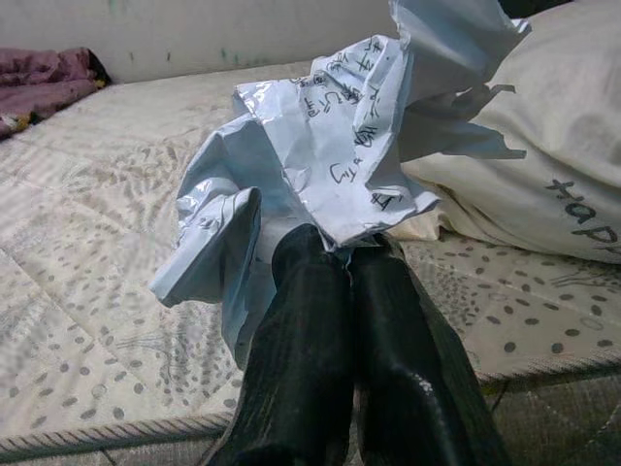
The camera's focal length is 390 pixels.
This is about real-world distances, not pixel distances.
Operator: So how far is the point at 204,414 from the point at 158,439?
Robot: 2.6 centimeters
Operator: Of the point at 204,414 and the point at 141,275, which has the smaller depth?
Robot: the point at 204,414
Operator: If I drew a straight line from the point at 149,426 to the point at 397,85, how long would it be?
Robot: 21.5 centimeters
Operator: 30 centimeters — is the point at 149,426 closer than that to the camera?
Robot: yes
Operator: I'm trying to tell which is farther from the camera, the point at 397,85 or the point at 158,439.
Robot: the point at 158,439
